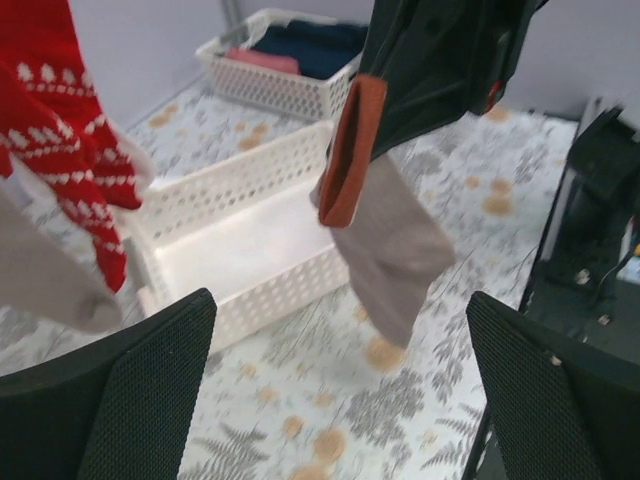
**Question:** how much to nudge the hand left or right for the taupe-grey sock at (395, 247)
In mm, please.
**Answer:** 31 millimeters right

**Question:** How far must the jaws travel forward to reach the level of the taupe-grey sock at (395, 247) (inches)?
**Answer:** 3.5 inches

